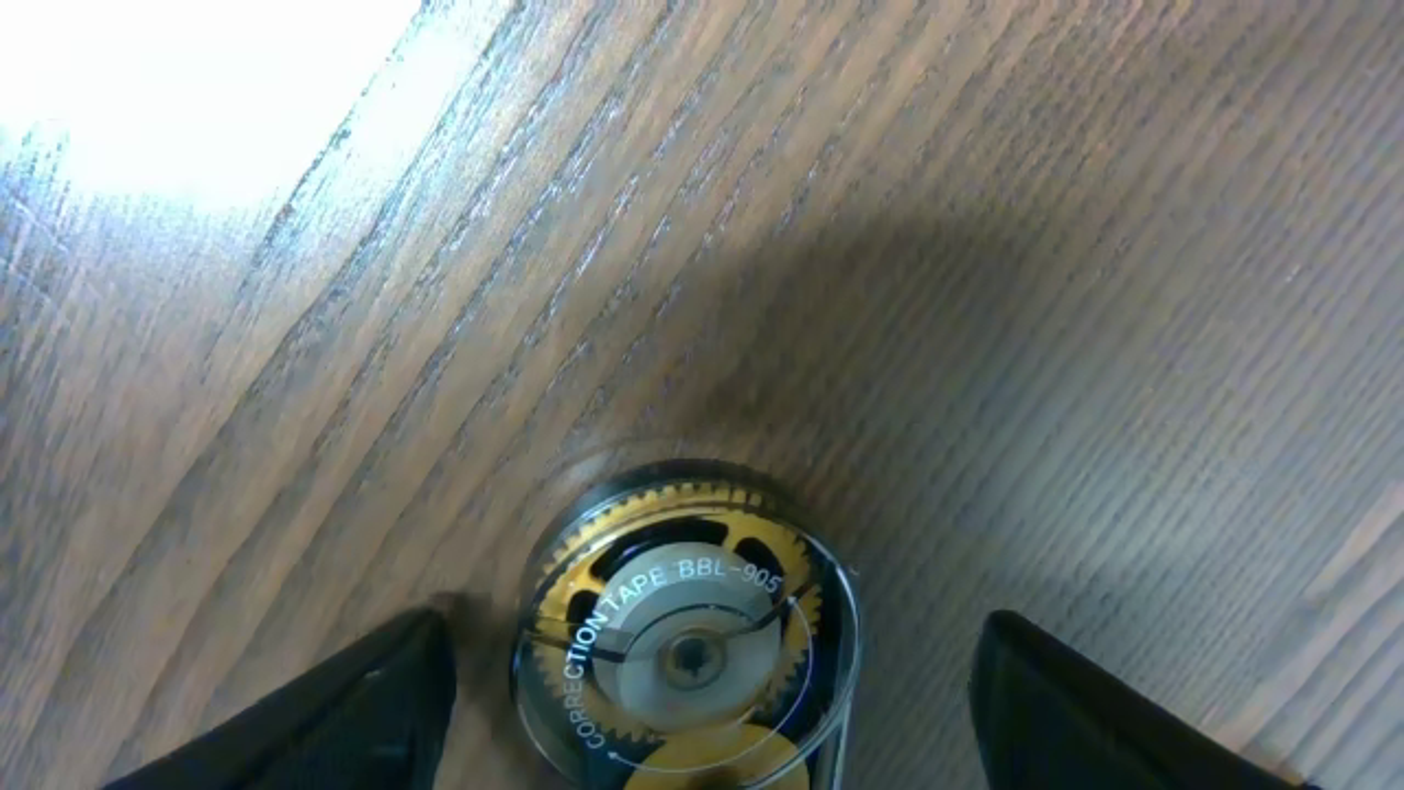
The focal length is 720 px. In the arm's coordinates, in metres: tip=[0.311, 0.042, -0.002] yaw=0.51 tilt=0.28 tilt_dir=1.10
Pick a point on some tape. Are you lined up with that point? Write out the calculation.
Tape: pixel (683, 626)
Spot straight below the gripper: (695, 635)
Gap right in the picture ≈ -0.002 m
Gap up in the picture ≈ 0.002 m
Picture right, in the arm's axes = (cos(yaw), sin(yaw)) = (cos(0.51), sin(0.51)) = (0.873, 0.488)
Picture up, in the arm's axes = (-sin(yaw), cos(yaw)) = (-0.488, 0.873)
Move = gap right × picture right + gap up × picture up = -0.002 × (0.873, 0.488) + 0.002 × (-0.488, 0.873) = (-0.003, 0.001) m
Target = tip + move = (0.311, 0.042) + (-0.003, 0.001) = (0.308, 0.043) m
Length of the move = √((-0.003)² + 0.001²) = 0.003 m
Lined up (within 0.02 m)? 0.003 < 0.02, so yes
